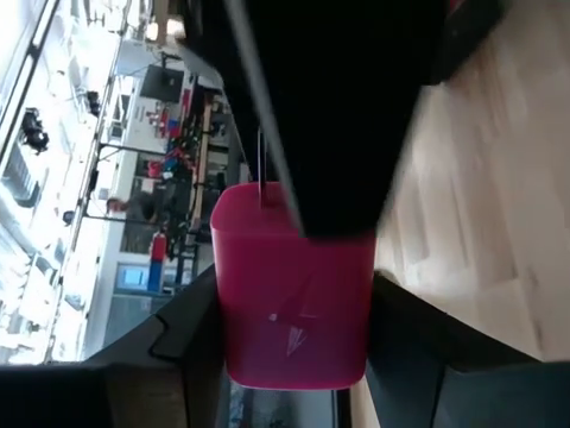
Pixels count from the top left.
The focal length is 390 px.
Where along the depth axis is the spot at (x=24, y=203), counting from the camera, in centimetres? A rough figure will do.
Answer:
Around 334 centimetres.
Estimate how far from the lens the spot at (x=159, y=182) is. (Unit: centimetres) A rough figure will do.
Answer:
I'd estimate 375 centimetres.
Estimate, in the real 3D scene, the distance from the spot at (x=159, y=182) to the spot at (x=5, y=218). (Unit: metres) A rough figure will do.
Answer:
Roughly 1.36 metres.
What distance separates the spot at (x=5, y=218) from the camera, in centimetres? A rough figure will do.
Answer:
317 centimetres or so.
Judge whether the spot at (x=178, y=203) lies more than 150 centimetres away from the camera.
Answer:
yep
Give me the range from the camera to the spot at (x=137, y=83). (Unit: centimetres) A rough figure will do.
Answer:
Maybe 388 centimetres.
